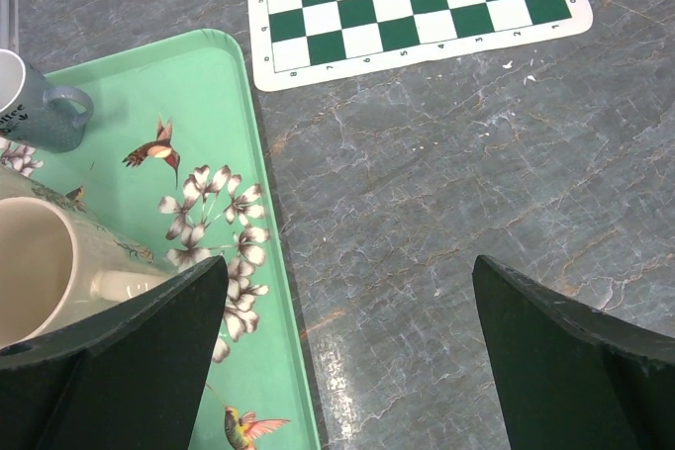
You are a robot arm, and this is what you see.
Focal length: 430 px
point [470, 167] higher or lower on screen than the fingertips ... Higher.
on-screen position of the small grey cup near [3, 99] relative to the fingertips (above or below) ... Above.
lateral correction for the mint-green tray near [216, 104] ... Left.
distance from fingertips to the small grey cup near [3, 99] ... 39.6 centimeters.
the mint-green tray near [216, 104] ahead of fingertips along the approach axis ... 27.5 centimeters.
